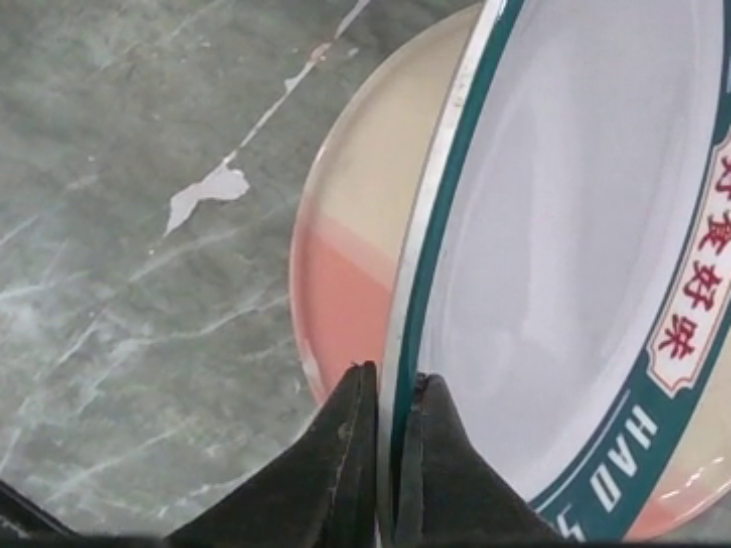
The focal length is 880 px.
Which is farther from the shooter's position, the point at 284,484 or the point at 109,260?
the point at 109,260

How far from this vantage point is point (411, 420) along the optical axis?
11.7 centimetres

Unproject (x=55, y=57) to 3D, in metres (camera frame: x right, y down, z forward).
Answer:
(-0.103, -0.073, 0.301)

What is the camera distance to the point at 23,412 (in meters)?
0.310

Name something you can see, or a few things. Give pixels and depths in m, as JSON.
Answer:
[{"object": "lettered-rim plate", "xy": [589, 184], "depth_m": 0.193}]

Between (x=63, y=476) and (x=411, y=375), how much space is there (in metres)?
0.229

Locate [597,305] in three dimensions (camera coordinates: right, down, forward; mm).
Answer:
(58, 8, 214)

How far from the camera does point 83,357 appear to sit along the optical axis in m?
0.311

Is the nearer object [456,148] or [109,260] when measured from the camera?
[456,148]

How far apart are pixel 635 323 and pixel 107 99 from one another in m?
0.190

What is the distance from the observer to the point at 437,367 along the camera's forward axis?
0.168 m

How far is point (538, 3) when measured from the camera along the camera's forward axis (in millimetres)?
155

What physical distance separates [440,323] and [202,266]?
0.544 ft

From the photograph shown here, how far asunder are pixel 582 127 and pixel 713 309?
8.5 centimetres

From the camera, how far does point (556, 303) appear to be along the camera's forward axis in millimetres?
201

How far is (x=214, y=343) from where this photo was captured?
0.316m

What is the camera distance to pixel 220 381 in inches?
12.51
